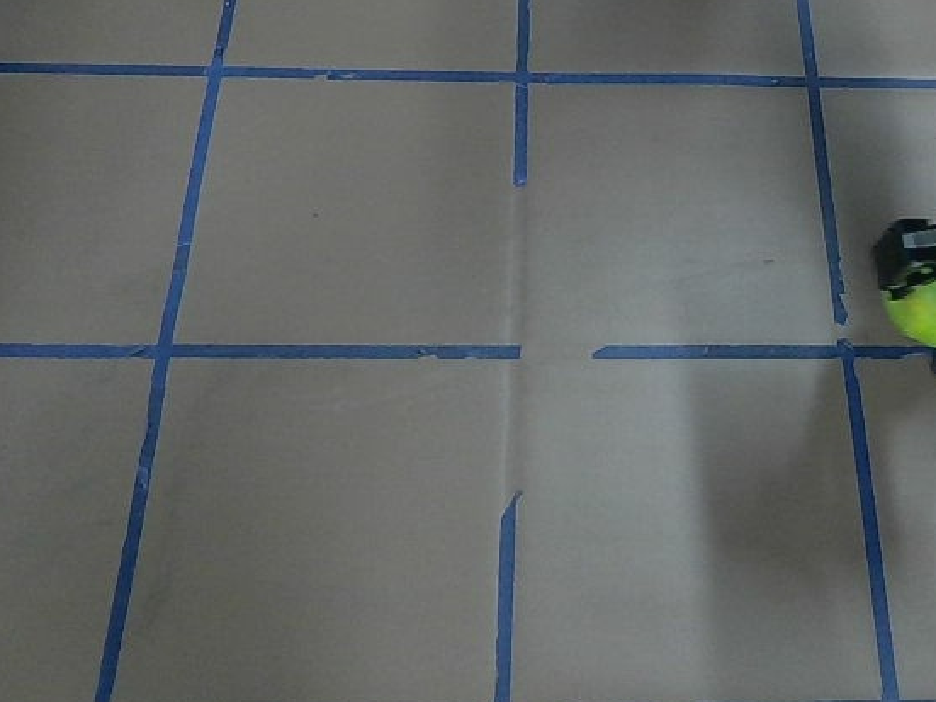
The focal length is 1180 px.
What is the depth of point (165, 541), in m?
0.774
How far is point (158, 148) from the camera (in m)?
0.924
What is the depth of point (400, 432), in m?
0.821
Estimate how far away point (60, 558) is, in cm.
76.9
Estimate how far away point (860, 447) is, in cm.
83.0
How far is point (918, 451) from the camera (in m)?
0.830
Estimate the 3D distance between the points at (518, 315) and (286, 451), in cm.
18.6
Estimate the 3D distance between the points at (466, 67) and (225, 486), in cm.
37.6
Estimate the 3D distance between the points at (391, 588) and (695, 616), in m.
0.198
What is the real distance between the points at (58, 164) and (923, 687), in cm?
72.4
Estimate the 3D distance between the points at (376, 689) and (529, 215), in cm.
34.6
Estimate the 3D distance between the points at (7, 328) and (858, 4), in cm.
72.1
